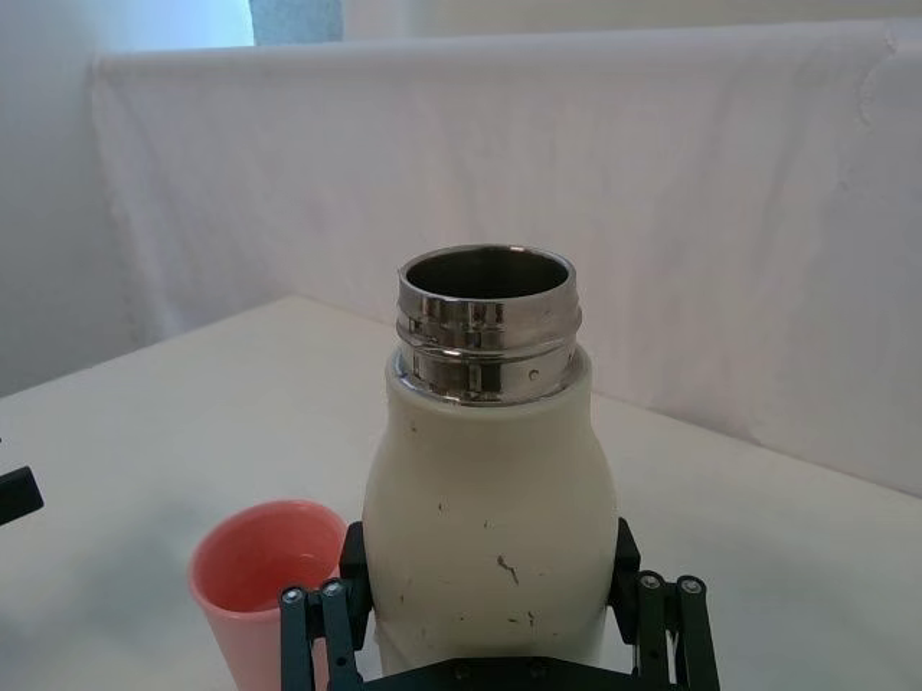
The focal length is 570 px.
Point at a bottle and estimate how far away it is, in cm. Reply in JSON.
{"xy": [491, 517], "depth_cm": 12.4}
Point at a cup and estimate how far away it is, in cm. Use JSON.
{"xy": [274, 546], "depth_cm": 27.7}
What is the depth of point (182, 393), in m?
0.54
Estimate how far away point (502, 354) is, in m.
0.11
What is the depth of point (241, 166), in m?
0.70
